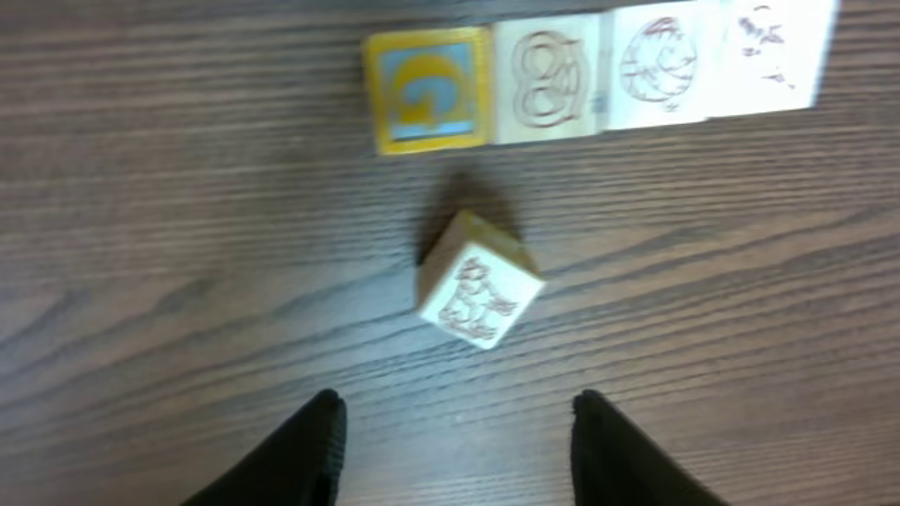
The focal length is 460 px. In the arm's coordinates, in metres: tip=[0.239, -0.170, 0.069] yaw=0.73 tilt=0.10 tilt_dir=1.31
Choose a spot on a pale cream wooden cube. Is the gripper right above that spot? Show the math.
Pale cream wooden cube: at (480, 287)
Where the gripper would land: (435, 299)
Gap right in the image ≈ 0.014 m
Gap up in the image ≈ 0.005 m
Image right, in the arm's axes = (cos(yaw), sin(yaw)) = (cos(0.73), sin(0.73)) = (0.745, 0.667)
Image up, in the arm's axes = (-sin(yaw), cos(yaw)) = (-0.667, 0.745)
Move = gap right × image right + gap up × image up = 0.014 × (0.745, 0.667) + 0.005 × (-0.667, 0.745) = (0.007, 0.013) m
Goal = tip + move = (0.239, -0.170) + (0.007, 0.013) = (0.246, -0.157) m
Distance to move = √(0.007² + 0.013²) = 0.015 m
Lined up (within 0.02 m)? 0.015 < 0.02, so yes
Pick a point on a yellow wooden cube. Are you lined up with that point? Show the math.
Yellow wooden cube: at (426, 63)
Where the gripper would land: (435, 299)
Gap right in the image ≈ -0.002 m
Gap up in the image ≈ 0.068 m
Image right, in the arm's axes = (cos(yaw), sin(yaw)) = (cos(0.73), sin(0.73)) = (0.745, 0.667)
Image up, in the arm's axes = (-sin(yaw), cos(yaw)) = (-0.667, 0.745)
Move = gap right × image right + gap up × image up = -0.002 × (0.745, 0.667) + 0.068 × (-0.667, 0.745) = (-0.047, 0.049) m
Goal = tip + move = (0.239, -0.170) + (-0.047, 0.049) = (0.192, -0.121) m
Distance to move = √((-0.047)² + 0.049²) = 0.068 m
Lined up (within 0.02 m)? 0.068 ≥ 0.02, so no
